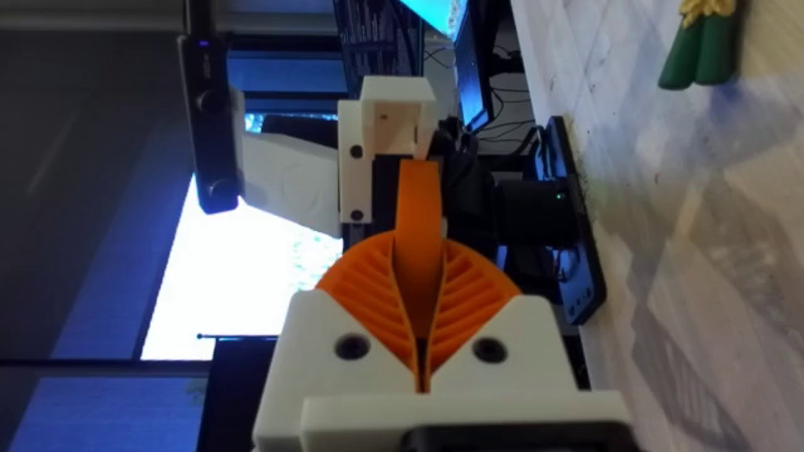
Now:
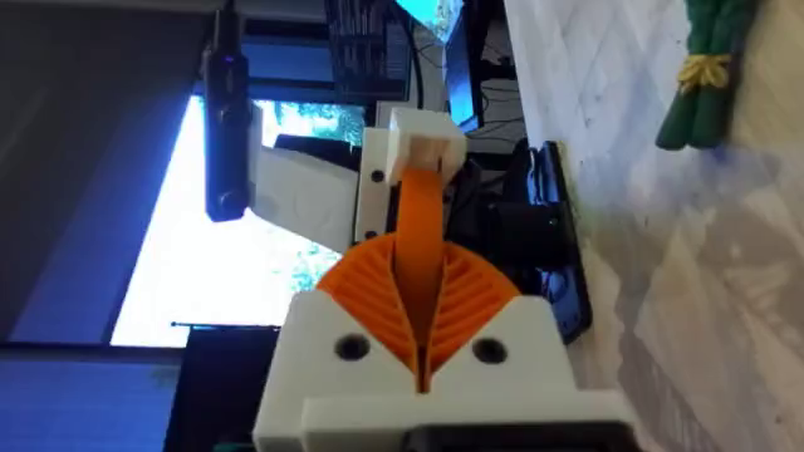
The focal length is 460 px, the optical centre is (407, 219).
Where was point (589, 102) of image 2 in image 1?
[594, 68]
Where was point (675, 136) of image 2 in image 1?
[679, 74]
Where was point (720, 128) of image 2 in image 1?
[729, 62]
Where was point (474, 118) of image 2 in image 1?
[484, 113]
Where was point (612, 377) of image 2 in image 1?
[627, 354]
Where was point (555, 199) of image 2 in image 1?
[563, 173]
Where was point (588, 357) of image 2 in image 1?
[603, 333]
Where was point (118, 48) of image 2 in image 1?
[141, 71]
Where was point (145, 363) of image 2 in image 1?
[174, 376]
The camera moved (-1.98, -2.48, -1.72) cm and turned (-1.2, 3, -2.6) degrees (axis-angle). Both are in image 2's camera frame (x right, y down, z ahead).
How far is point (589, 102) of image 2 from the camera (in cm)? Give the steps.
In image 1: (594, 68)
Lens distortion: small
Corrected for the turn = (594, 68) rotated by (1.2, -3, 2.6) degrees = (574, 68)
Parallax in y = 68 - 102 = -34 px
Pixels from centre = 68 - 219 = -151 px
Depth = (focal length * move down - pixels from centre * move ahead) / parallax = (460 * (-2.48) - (-151) * (-1.72)) / (-34) = (-1140.8 - 259.72) / (-34) = -1400.52 / (-34) = 41.2 cm
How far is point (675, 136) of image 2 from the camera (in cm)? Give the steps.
In image 1: (679, 74)
Lens distortion: small
Corrected for the turn = (679, 74) rotated by (1.2, -3, 2.6) degrees = (655, 79)
Parallax in y = 79 - 136 = -57 px
Pixels from centre = 79 - 219 = -140 px
Depth = (focal length * move down - pixels from centre * move ahead) / parallax = (460 * (-2.48) - (-140) * (-1.72)) / (-57) = (-1140.8 - 240.8) / (-57) = -1381.6 / (-57) = 24.2 cm
